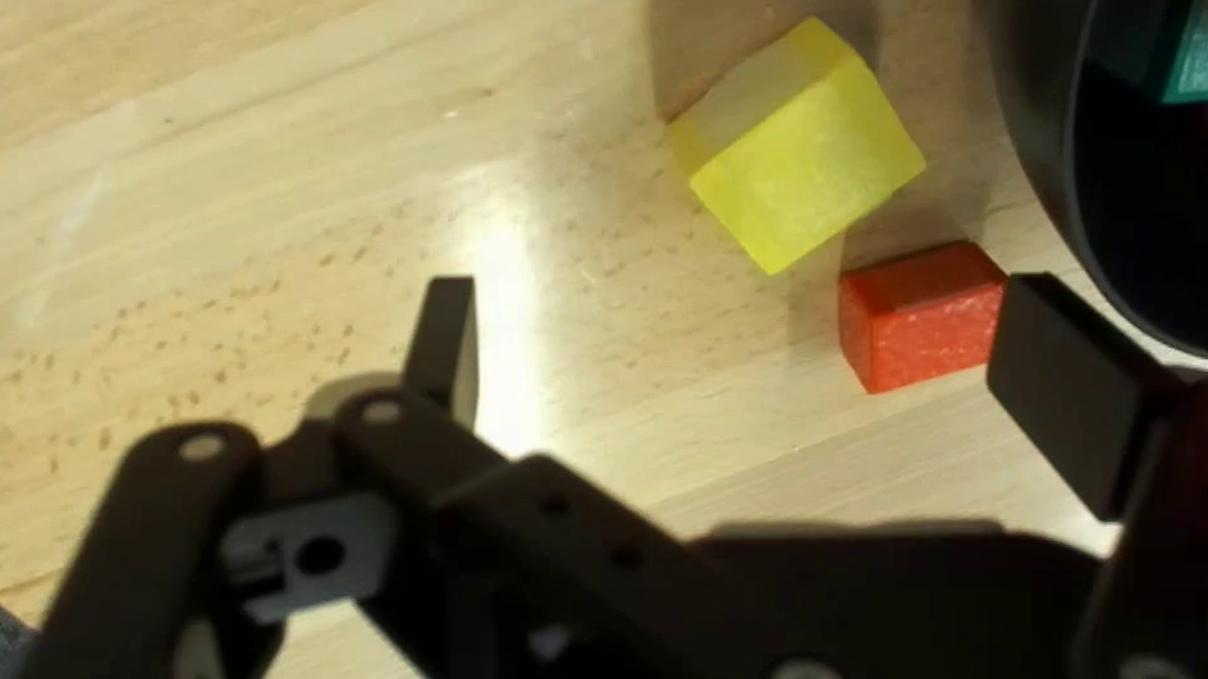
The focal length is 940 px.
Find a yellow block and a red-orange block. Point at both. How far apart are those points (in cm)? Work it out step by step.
Yellow block: pixel (794, 148), depth ≈ 17.8 cm
Red-orange block: pixel (919, 306), depth ≈ 23.0 cm
Gap in the image plane ≈ 5.3 cm
Depth gap = 23.0 − 17.8 = 5.2 cm
Distance = √(gap in the image plane² + depth gap²) = √(5.3² + 5.2²) = 7.4 cm
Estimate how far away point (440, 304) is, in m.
0.14
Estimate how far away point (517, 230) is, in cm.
21.7
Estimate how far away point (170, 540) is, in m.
0.09
